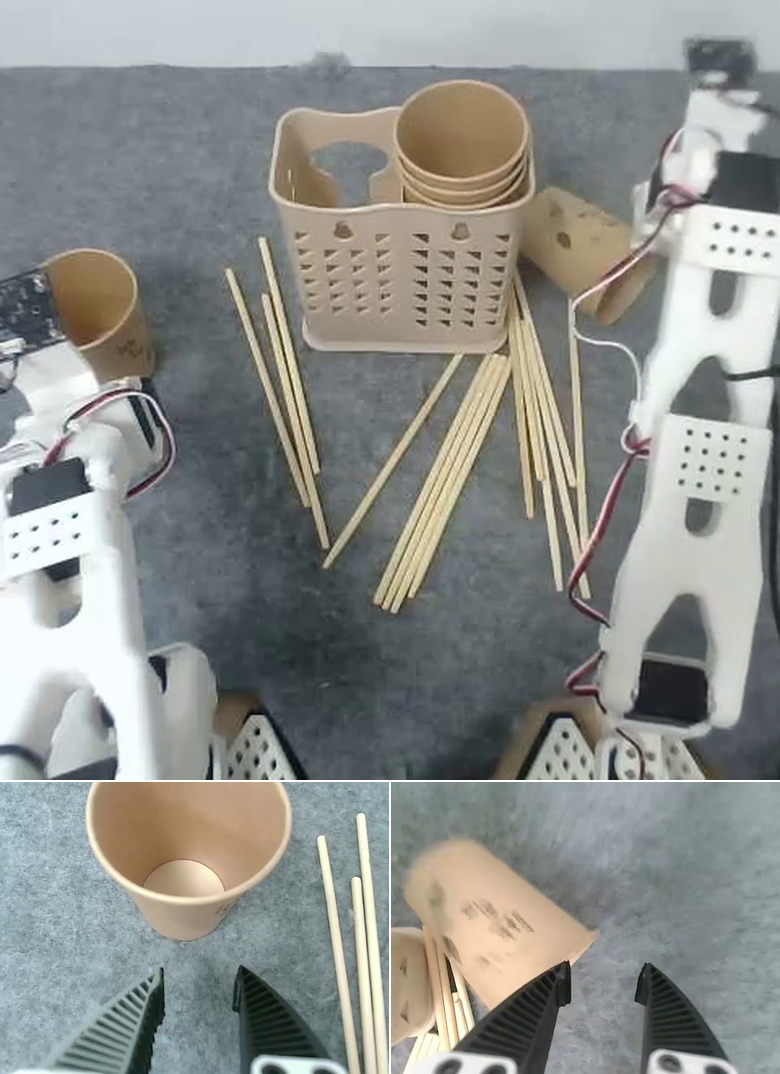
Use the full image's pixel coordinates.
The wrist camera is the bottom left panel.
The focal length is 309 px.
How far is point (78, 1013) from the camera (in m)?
0.175
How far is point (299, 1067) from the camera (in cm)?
7.5
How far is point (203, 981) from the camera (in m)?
0.184
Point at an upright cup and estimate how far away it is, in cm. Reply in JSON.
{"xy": [185, 850], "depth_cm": 19.2}
